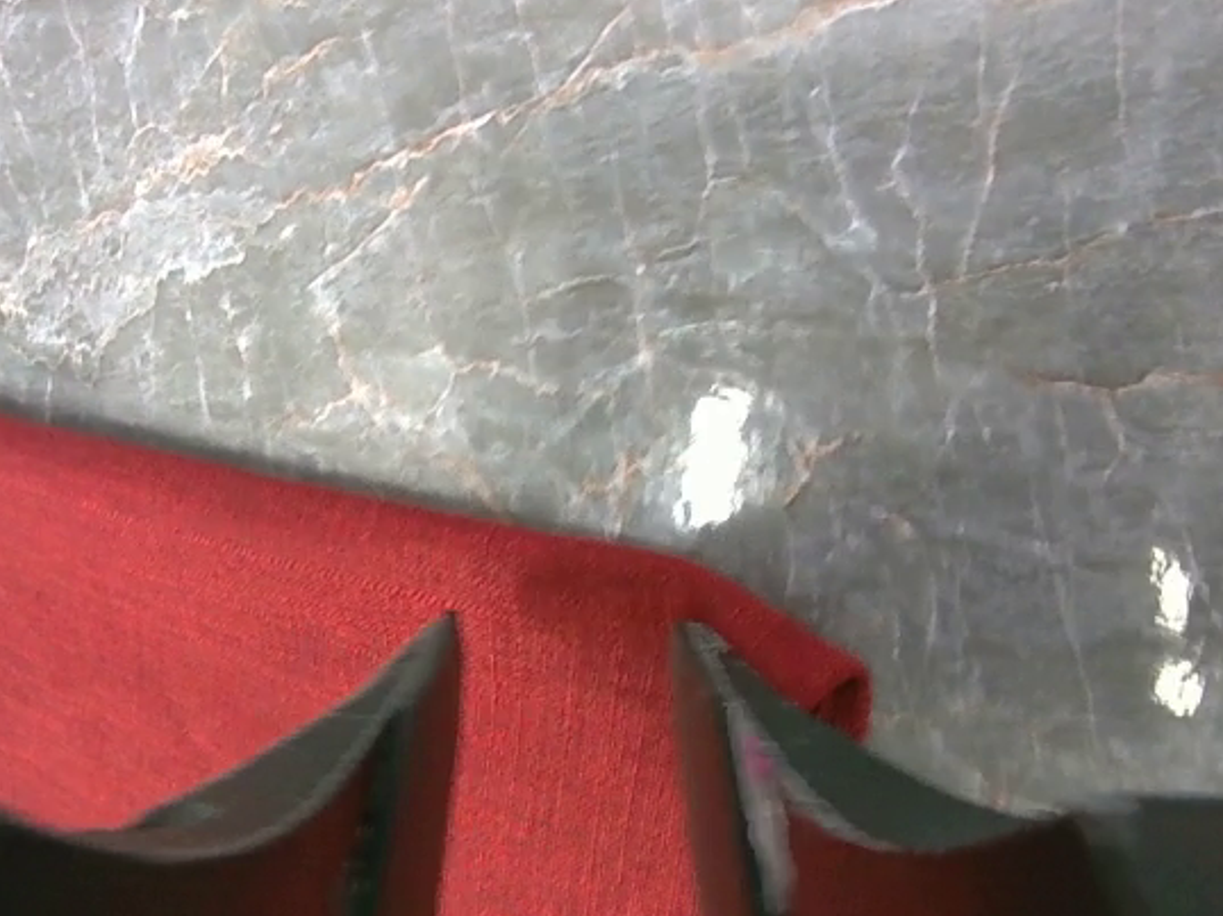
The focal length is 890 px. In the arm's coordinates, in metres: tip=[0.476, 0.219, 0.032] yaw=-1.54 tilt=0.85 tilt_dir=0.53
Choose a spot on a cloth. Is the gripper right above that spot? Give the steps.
Cloth: pixel (94, 619)
Spot straight below the gripper: (605, 624)
Error right in the picture ≈ -0.155 m
Error up in the picture ≈ -0.017 m
Picture right, in the arm's axes = (cos(yaw), sin(yaw)) = (cos(-1.54), sin(-1.54)) = (0.031, -1.000)
Picture up, in the arm's axes = (-sin(yaw), cos(yaw)) = (1.000, 0.031)
Move = error right · picture right + error up · picture up = -0.155 · (0.031, -1.000) + (-0.017) · (1.000, 0.031) = (-0.022, 0.154) m
Target = tip + move = (0.476, 0.219) + (-0.022, 0.154) = (0.454, 0.373) m
Distance to move = √((-0.022)² + 0.154²) = 0.156 m
Lined up (within 0.02 m)? 0.156 ≥ 0.02, so no
